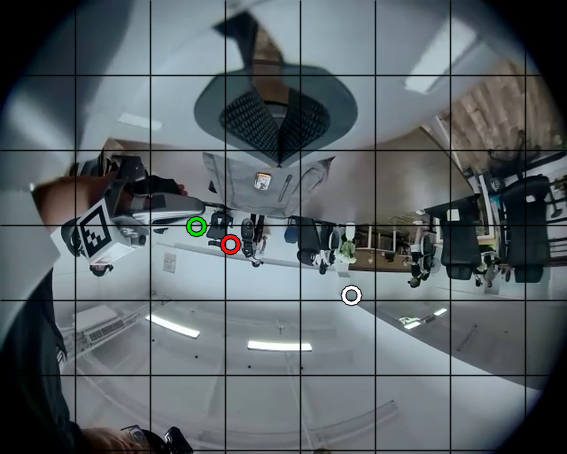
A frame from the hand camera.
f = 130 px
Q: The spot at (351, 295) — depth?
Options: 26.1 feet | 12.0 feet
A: 12.0 feet
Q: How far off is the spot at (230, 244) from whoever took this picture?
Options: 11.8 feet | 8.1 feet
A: 11.8 feet
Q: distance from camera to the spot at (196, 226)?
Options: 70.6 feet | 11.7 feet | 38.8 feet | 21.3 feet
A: 11.7 feet
